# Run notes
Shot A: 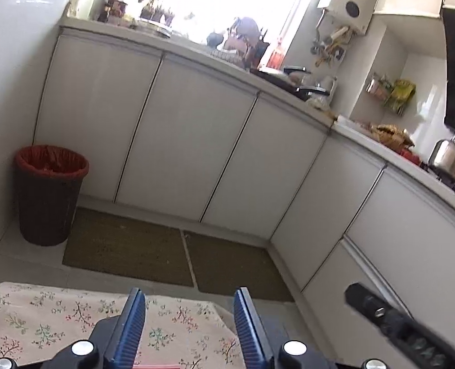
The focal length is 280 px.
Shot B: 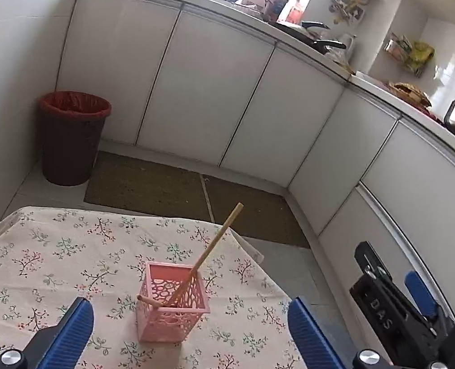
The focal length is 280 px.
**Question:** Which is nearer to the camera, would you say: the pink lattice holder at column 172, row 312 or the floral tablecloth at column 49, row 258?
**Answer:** The pink lattice holder

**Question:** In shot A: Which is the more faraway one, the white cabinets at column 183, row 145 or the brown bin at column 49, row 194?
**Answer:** The white cabinets

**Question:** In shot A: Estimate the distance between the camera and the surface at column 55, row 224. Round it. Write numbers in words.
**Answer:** Eighty centimetres

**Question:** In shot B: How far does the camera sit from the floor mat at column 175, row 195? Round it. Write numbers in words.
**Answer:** One hundred thirteen centimetres

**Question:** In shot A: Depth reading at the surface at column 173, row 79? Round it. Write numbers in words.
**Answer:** Ninety-seven centimetres

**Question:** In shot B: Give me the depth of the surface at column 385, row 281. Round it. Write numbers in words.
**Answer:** Sixteen centimetres

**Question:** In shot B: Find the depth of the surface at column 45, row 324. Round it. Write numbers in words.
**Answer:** Twenty-eight centimetres

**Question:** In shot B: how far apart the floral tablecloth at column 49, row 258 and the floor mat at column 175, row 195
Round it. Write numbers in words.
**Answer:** Seventy-seven centimetres

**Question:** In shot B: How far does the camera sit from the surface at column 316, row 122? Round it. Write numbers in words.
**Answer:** One hundred twenty-eight centimetres

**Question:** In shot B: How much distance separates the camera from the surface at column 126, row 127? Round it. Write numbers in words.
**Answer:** One hundred twelve centimetres

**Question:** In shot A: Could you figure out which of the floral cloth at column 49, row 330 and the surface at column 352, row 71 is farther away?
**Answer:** The surface at column 352, row 71

